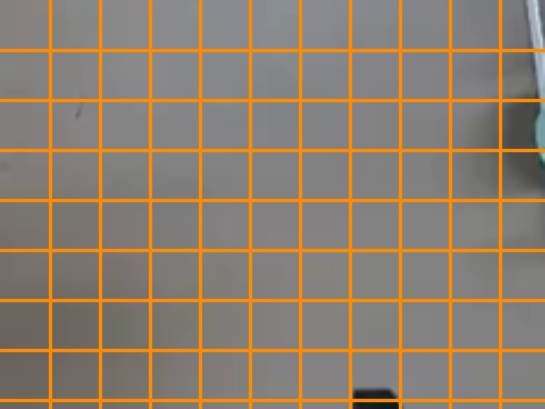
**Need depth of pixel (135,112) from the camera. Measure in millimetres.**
619 millimetres

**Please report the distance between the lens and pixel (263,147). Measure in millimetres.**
637 millimetres

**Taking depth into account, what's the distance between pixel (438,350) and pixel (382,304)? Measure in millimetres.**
59 millimetres

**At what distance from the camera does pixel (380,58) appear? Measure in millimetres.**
639 millimetres

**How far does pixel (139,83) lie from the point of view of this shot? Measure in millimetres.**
616 millimetres

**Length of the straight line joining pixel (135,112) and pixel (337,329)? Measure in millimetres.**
238 millimetres

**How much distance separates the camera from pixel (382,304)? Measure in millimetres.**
670 millimetres

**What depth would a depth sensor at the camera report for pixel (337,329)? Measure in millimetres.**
669 millimetres

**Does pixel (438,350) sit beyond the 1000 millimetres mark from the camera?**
No

